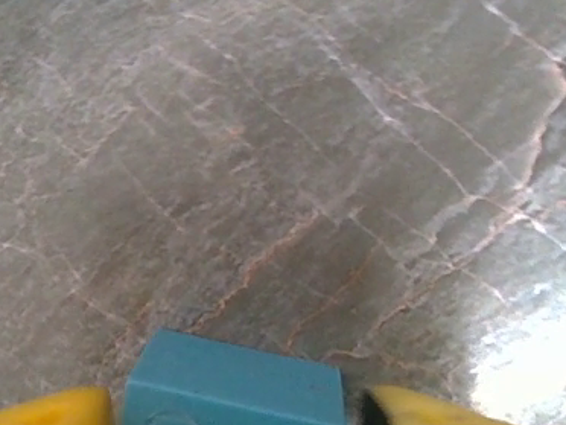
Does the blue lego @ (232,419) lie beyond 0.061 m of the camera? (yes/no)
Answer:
Yes
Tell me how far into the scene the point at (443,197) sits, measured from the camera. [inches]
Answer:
That's 3.8 in.
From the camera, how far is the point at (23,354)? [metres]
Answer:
About 0.104 m from the camera.
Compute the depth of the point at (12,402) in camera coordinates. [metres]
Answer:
Approximately 0.106 m.
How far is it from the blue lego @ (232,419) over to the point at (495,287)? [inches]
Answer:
Around 1.9 in.
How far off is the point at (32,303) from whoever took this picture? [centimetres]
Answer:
Estimated at 10.2 cm.
